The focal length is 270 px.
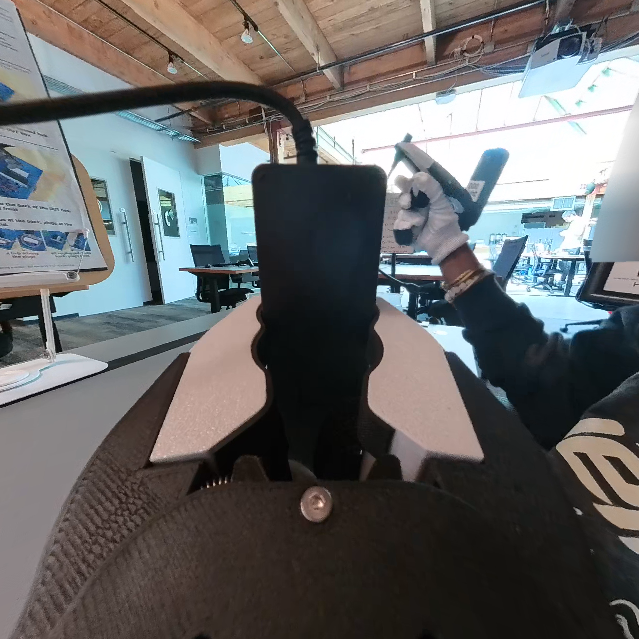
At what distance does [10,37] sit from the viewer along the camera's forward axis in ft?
1.368

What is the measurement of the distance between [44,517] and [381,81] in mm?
4902

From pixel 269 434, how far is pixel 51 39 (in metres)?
5.184

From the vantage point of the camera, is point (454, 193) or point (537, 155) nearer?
point (454, 193)

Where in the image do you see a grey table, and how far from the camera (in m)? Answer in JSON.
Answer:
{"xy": [68, 432], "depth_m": 0.298}

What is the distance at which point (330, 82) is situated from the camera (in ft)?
12.074

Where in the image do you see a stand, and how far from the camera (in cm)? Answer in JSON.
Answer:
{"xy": [70, 370], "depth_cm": 45.1}

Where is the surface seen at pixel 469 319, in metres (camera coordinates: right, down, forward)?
(0.222, 0.001, 0.397)

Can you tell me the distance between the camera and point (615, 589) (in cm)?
16.1

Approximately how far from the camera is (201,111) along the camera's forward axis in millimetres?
4698

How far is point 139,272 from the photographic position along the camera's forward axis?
4.602 meters

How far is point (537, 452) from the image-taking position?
0.201 feet

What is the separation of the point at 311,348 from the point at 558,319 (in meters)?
4.377

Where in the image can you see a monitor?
(616,206)

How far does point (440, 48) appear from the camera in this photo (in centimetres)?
328.8

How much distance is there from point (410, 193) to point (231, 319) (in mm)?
401

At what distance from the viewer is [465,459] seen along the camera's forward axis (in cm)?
6.0

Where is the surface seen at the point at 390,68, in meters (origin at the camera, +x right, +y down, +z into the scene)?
(0.952, -3.368, 3.591)

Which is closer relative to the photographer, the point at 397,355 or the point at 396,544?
the point at 396,544

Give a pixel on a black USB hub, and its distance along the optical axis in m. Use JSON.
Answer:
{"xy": [318, 241], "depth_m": 0.097}

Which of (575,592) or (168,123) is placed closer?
(575,592)
